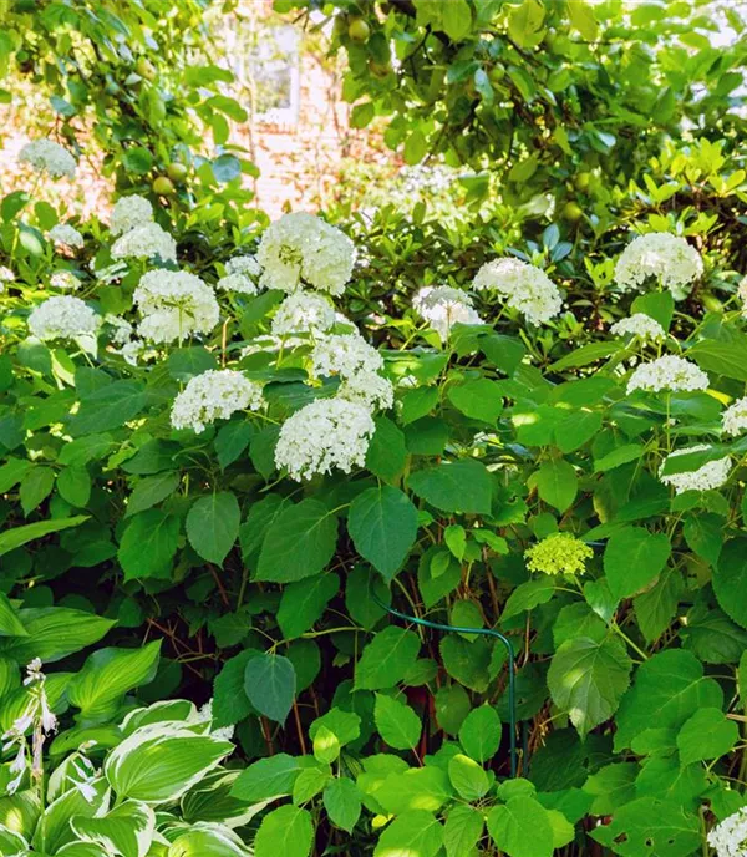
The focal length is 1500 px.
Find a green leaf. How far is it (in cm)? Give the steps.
Location: (589, 680)
Edges: (579, 734), (599, 642)
Apparent span = √((599 − 579)² + (734 − 642)²) = 94 px
Actual span ≈ 13.2 cm
Depth = focal length × actual span / apparent span = 1500 × 13.2 / 94 = 210.6 cm
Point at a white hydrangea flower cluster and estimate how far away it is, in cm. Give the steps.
Location: (325, 437)
Edges: (275, 460), (372, 417)
Apparent span = √((372 − 275)² + (460 − 417)²) = 106 px
Actual span ≈ 15.4 cm
Depth = focal length × actual span / apparent span = 1500 × 15.4 / 106 = 217.9 cm
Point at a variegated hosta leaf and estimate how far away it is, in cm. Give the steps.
Location: (162, 762)
Edges: (106, 776), (233, 746)
Apparent span = √((233 − 106)² + (776 − 746)²) = 130 px
Actual span ≈ 18.8 cm
Depth = focal length × actual span / apparent span = 1500 × 18.8 / 130 = 216.9 cm
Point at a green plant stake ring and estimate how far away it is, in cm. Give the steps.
Location: (472, 632)
Edges: (370, 589), (517, 766)
Apparent span = √((517 − 370)² + (766 − 589)²) = 230 px
Actual span ≈ 34.7 cm
Depth = focal length × actual span / apparent span = 1500 × 34.7 / 230 = 226.3 cm
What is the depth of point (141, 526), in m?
2.452
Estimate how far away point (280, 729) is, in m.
2.583
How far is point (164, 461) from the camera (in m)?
2.425
